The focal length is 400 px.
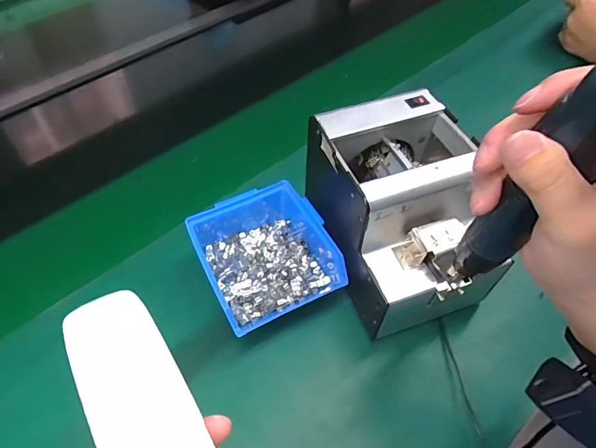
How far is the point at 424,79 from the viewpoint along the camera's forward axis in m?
0.69

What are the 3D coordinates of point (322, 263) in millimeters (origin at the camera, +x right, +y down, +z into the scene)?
(25, 43, 436)

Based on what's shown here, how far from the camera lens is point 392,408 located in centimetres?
36.6

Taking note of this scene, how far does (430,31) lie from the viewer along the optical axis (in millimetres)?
673

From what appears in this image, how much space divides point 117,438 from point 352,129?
11.97 inches

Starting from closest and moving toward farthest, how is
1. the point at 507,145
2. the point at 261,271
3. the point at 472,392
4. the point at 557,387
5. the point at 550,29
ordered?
the point at 507,145 → the point at 557,387 → the point at 472,392 → the point at 261,271 → the point at 550,29

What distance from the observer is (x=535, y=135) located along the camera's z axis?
0.628 ft

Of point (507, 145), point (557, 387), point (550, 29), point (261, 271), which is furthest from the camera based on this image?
point (550, 29)

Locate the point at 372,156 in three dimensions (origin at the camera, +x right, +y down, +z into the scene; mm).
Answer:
(76, -70, 425)

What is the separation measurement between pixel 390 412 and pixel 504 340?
0.14 meters

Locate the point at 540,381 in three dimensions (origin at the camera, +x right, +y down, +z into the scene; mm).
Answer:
(145, 94, 251)

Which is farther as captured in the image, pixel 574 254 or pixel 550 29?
pixel 550 29

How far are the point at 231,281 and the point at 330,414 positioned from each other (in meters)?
0.16

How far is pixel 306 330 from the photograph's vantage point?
414mm

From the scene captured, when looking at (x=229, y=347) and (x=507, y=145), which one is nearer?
(x=507, y=145)

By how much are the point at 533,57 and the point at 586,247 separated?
68.6 cm

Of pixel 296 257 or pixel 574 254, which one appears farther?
pixel 296 257

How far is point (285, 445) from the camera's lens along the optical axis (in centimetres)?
33.9

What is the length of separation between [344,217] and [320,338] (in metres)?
0.13

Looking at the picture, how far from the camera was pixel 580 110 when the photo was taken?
18.4 centimetres

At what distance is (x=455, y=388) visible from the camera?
37.2 cm

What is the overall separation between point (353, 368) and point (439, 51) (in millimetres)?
543

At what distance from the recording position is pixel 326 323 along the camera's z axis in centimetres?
41.9
